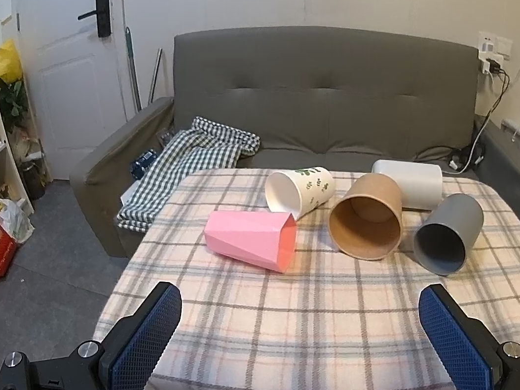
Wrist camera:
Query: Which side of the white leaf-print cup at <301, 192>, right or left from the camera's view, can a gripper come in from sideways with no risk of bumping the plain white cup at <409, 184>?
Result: left
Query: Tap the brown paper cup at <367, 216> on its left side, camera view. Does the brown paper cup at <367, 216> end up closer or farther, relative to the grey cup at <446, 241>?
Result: closer
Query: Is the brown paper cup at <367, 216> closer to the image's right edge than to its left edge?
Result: yes
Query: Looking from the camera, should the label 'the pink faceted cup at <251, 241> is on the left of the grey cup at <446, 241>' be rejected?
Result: no
